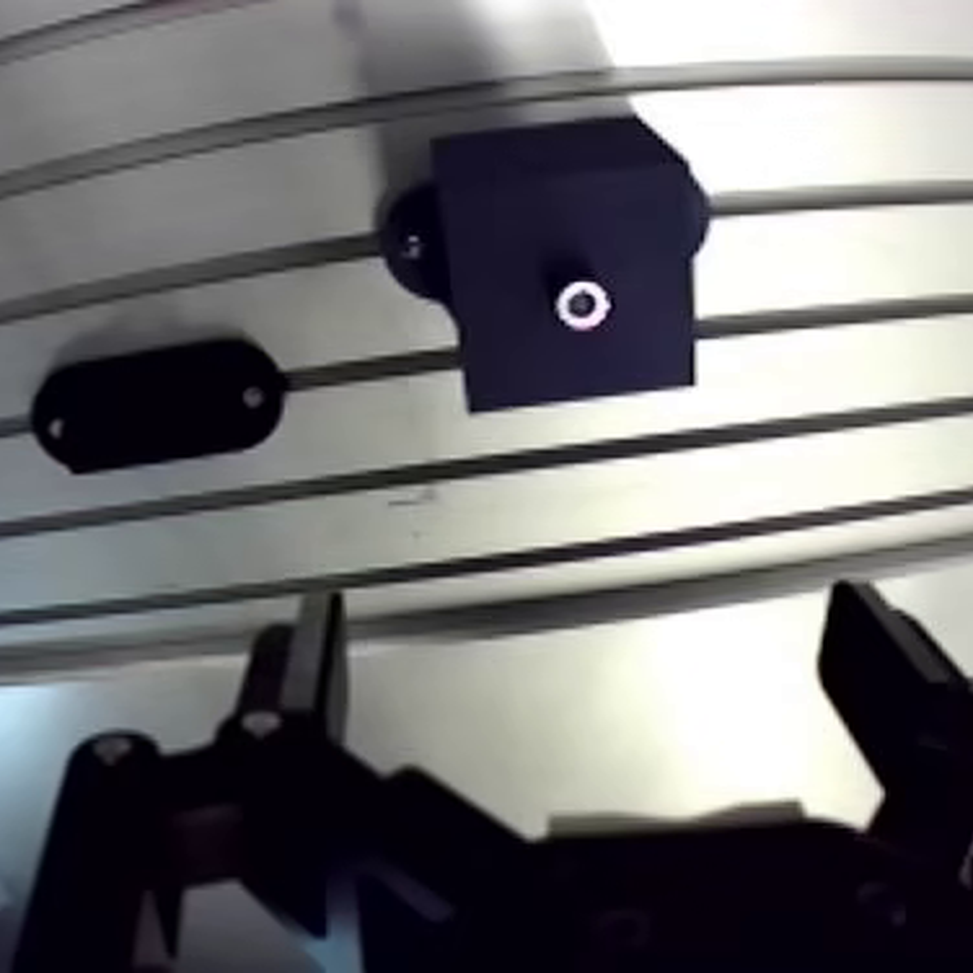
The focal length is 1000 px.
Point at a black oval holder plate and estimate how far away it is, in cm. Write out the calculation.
Position in the image: (169, 404)
Opposite edges: (151, 352), (168, 462)
Span in pixels = √((168 - 151)² + (462 - 352)²) = 111 px
Physical span ≈ 4.3 cm
Distance = focal length · physical span / span in pixels = 1000 · 4.3 / 111 = 38.7 cm
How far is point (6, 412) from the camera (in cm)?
38.6
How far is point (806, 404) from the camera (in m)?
0.392
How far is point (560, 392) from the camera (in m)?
0.309
